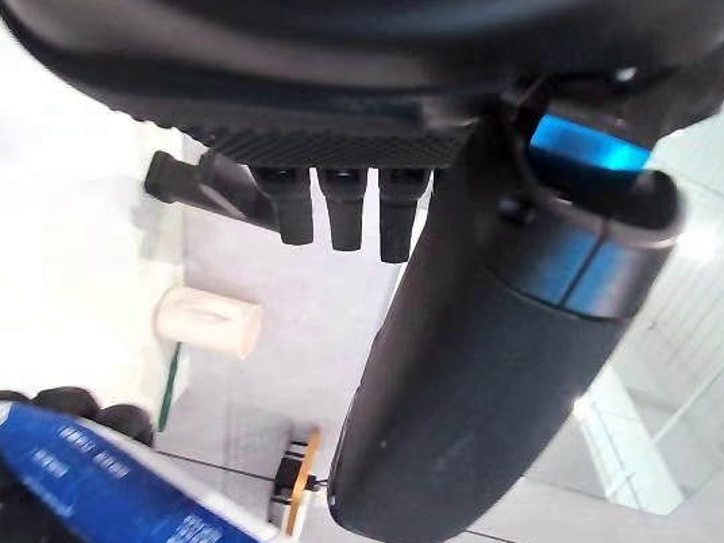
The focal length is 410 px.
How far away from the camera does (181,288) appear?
606 mm

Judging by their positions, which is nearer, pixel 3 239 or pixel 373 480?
pixel 373 480

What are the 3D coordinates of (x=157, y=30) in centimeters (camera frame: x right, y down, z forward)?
(-2.2, -2.6, 4.8)

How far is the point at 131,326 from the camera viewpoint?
0.56m

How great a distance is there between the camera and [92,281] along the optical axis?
1.551 feet

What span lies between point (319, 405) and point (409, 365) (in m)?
0.64

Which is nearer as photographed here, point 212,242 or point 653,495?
point 212,242

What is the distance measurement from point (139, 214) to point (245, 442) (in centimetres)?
42.8

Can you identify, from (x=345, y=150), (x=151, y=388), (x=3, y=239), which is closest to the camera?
(x=345, y=150)

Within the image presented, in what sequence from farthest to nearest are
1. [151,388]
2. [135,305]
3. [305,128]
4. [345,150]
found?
[151,388]
[135,305]
[345,150]
[305,128]

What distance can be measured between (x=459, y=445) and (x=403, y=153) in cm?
5.5

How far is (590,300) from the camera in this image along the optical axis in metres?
0.05

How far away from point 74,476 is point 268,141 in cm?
13.6

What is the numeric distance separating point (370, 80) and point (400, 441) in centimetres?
5.5

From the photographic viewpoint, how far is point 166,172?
1.644ft

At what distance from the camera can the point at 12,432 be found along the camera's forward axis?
154 millimetres

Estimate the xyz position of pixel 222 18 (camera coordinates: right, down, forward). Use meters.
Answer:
(-0.015, -0.027, 0.046)

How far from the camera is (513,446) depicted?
6.4 cm

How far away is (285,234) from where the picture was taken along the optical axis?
0.531ft

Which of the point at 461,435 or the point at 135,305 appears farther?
the point at 135,305

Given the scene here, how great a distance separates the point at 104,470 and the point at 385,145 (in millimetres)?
143

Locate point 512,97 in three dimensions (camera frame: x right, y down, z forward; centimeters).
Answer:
(1.9, -2.1, 5.1)

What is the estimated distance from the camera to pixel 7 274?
45.6 centimetres
